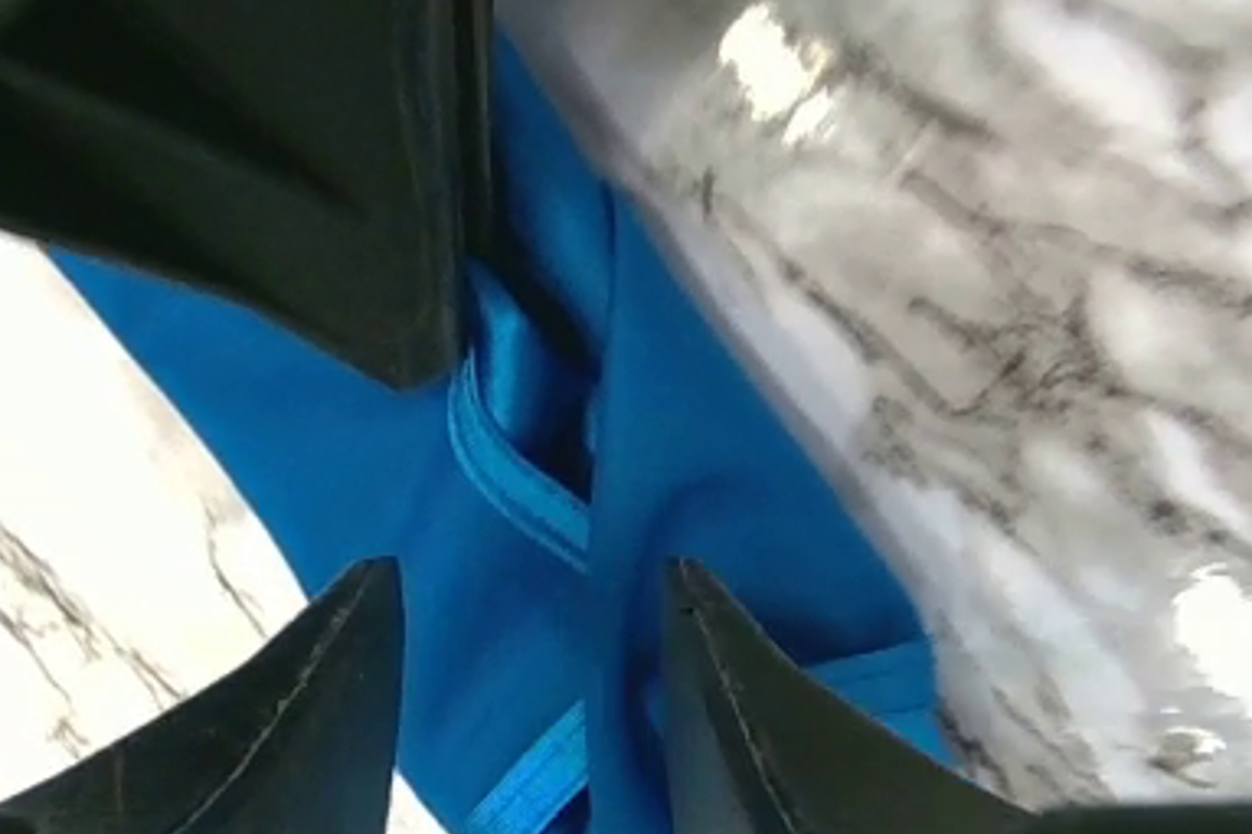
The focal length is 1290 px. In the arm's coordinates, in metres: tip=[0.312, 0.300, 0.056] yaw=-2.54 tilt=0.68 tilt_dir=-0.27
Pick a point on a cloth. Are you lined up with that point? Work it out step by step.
Cloth: at (596, 446)
Going straight down, the gripper lands at: (595, 530)
Error right in the picture ≈ -0.001 m
Error up in the picture ≈ 0.009 m
Picture right, in the arm's axes = (cos(yaw), sin(yaw)) = (cos(-2.54), sin(-2.54)) = (-0.824, -0.566)
Picture up, in the arm's axes = (-sin(yaw), cos(yaw)) = (0.566, -0.824)
Move = error right · picture right + error up · picture up = -0.001 · (-0.824, -0.566) + 0.009 · (0.566, -0.824) = (0.006, -0.007) m
Goal = tip + move = (0.312, 0.300) + (0.006, -0.007) = (0.318, 0.293) m
Distance to move = √(0.006² + (-0.007)²) = 0.009 m
Lined up (within 0.02 m)? 0.009 < 0.02, so yes
